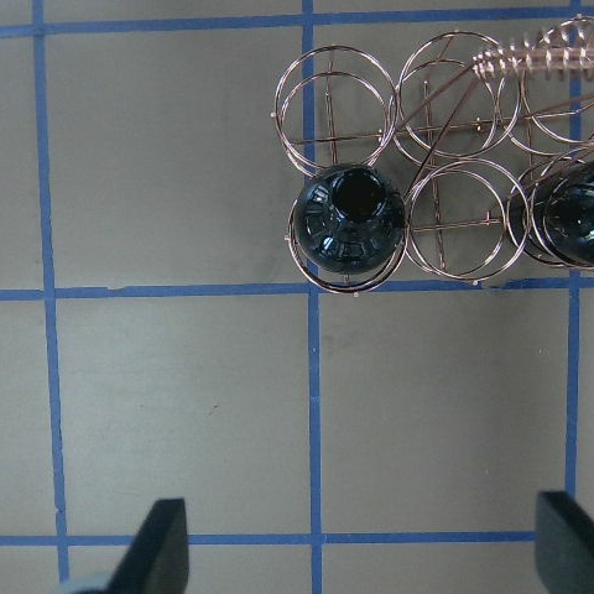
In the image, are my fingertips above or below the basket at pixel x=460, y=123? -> Below.
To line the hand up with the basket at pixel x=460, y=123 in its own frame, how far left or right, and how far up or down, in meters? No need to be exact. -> 0.12 right, 0.18 up
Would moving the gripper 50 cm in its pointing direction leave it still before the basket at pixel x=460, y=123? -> No.
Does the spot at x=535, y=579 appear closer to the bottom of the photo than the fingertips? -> Yes.
